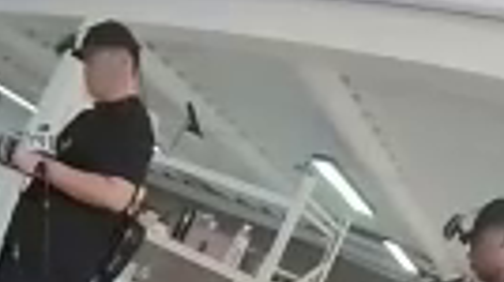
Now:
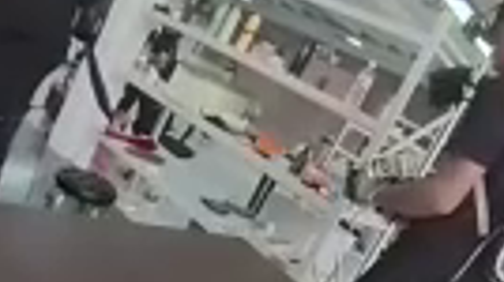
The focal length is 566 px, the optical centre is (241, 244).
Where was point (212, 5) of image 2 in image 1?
hidden
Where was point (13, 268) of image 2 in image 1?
out of view
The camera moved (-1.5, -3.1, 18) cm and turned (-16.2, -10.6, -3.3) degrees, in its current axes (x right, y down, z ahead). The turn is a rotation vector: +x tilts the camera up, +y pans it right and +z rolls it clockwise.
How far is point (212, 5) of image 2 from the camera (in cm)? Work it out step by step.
Match in image 1: hidden, so can't triangulate
Depth by eye: about 328.0 cm
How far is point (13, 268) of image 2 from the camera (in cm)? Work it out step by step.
Match in image 1: out of view, so can't triangulate
Depth by eye: about 62.5 cm
